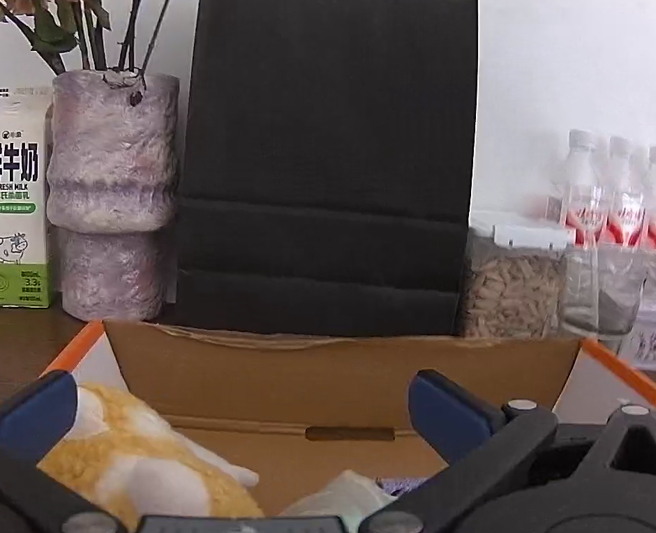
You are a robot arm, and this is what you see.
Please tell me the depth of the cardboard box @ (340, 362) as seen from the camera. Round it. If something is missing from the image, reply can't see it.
~12 inches
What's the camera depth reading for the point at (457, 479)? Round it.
~3 inches
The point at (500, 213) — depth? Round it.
~21 inches
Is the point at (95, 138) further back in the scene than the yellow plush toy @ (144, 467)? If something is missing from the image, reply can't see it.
Yes
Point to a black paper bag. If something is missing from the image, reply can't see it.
(329, 156)
